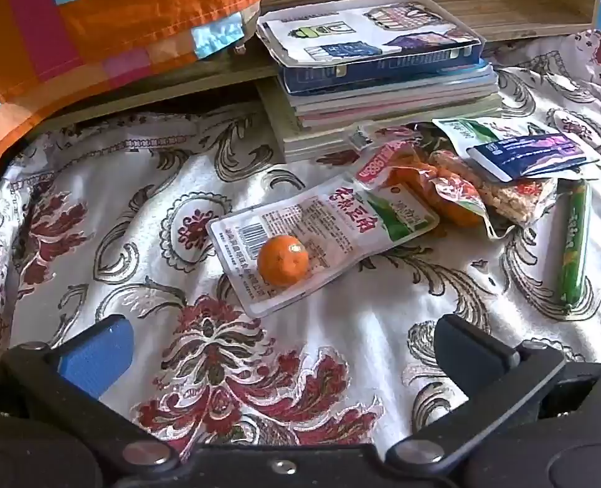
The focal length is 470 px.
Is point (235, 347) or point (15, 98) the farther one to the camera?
point (15, 98)

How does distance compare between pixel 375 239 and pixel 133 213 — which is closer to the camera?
pixel 375 239

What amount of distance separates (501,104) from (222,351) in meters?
0.373

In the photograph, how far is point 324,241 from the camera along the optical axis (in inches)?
13.49

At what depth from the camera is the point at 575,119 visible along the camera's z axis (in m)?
0.439

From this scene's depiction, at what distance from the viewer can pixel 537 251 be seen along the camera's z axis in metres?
0.326

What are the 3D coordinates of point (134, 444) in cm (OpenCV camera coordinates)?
(-2.4, 3.0, 6.2)

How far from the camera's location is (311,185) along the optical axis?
400 millimetres

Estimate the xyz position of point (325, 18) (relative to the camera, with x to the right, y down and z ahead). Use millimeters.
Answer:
(29, -244, 465)

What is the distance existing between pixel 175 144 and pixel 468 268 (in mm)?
305

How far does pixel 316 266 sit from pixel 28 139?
1.039 ft

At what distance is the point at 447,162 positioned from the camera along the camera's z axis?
0.356 meters

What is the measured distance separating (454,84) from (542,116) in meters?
0.120

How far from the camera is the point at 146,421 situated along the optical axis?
25.2 cm

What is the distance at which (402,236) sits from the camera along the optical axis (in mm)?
332

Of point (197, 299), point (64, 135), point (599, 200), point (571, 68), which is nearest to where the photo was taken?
point (197, 299)

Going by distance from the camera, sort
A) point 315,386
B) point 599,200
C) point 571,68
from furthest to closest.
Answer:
point 571,68 → point 599,200 → point 315,386

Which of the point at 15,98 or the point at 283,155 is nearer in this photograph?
the point at 15,98

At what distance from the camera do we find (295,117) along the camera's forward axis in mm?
433

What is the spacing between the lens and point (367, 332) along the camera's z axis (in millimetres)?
295

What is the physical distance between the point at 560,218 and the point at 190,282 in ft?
0.983

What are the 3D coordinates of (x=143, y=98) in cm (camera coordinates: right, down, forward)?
(-15.1, -13.8, 41.3)

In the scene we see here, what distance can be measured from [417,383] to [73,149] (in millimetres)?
391
